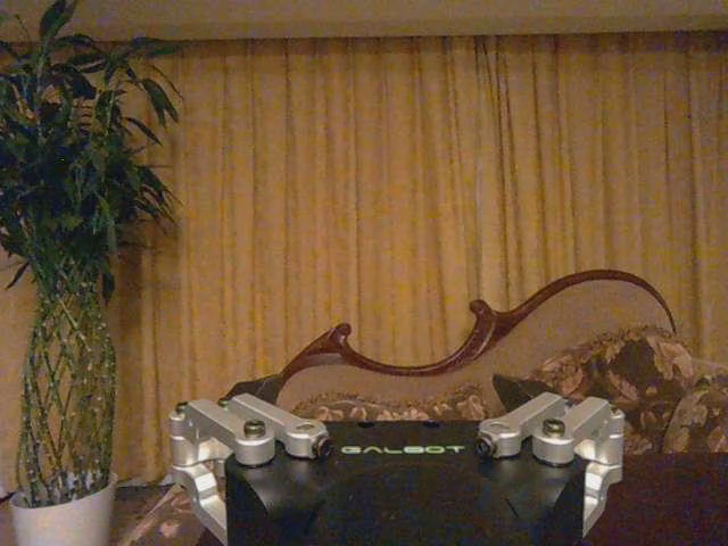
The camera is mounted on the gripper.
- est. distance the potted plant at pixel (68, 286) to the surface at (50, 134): 0.53 meters.
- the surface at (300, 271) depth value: 2.34 meters.
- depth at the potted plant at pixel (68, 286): 1.63 meters.
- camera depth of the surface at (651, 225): 2.39 meters.
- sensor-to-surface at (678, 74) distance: 2.41 meters.
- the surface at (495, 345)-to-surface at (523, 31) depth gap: 0.48 meters.
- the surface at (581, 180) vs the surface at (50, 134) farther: The surface at (581, 180).
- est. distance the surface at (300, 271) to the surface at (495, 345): 1.06 meters.
